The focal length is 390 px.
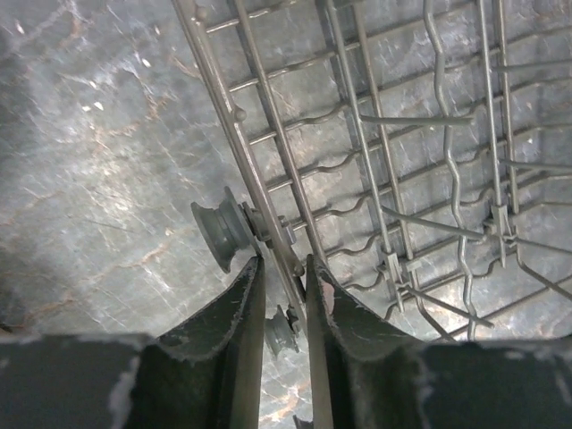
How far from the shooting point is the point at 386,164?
0.239 metres

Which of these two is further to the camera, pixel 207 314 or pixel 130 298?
pixel 130 298

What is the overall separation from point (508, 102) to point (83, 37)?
244 mm

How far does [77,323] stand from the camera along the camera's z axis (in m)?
0.227

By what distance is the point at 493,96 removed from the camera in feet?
0.786

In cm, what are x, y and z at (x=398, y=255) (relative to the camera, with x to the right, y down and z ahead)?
(7.7, 2.8, 26.4)

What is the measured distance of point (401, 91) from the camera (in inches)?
8.83

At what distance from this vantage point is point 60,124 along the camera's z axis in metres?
0.189

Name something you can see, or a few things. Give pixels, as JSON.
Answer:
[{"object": "rim wire", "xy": [220, 100]}, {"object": "rack wheel", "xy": [222, 235]}]

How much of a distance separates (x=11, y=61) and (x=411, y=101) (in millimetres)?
206

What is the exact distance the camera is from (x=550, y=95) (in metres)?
0.249

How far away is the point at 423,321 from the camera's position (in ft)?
0.958

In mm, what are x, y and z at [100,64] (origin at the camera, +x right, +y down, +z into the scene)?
(-88, -71, 184)

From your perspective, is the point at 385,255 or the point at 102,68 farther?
the point at 385,255

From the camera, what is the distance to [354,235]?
251 millimetres

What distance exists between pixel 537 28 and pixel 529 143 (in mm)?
72

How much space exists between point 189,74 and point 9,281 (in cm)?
14.8

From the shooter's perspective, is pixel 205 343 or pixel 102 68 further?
pixel 102 68
